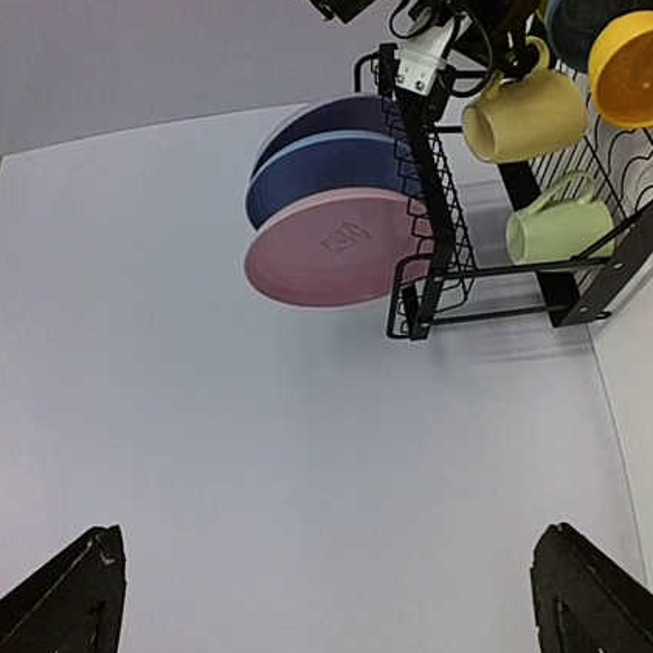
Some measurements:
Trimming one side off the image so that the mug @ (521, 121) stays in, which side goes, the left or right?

left

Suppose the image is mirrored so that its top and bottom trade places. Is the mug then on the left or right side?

right

